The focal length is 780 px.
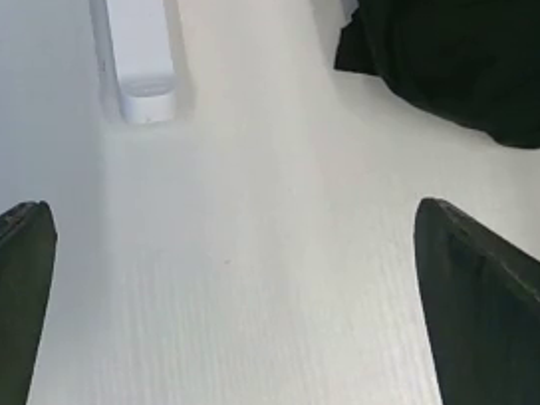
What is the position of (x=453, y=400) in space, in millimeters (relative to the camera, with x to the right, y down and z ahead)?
(29, 31, 129)

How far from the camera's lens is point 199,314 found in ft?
1.26

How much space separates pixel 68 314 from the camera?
37.4cm

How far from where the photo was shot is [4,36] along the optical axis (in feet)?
1.26

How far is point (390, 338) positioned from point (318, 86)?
0.434ft

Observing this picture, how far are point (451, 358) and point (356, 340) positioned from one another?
0.876 ft

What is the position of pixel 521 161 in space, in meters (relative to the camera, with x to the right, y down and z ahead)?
(0.132, -0.022, 0.417)

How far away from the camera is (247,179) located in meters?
0.39

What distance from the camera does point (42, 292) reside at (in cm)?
13.9

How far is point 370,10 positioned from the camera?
37.5 cm

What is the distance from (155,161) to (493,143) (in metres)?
0.18

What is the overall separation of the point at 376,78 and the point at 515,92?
0.07 m

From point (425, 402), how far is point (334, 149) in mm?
131

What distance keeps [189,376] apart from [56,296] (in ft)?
0.24

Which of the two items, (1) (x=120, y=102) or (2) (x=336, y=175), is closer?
(1) (x=120, y=102)

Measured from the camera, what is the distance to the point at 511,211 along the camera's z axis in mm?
413

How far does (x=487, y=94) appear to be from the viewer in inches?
14.78

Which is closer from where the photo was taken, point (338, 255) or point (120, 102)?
point (120, 102)

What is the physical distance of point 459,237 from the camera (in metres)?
0.12

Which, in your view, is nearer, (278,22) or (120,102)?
(120,102)

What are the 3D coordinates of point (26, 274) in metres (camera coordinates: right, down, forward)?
(-0.041, 0.012, 0.131)
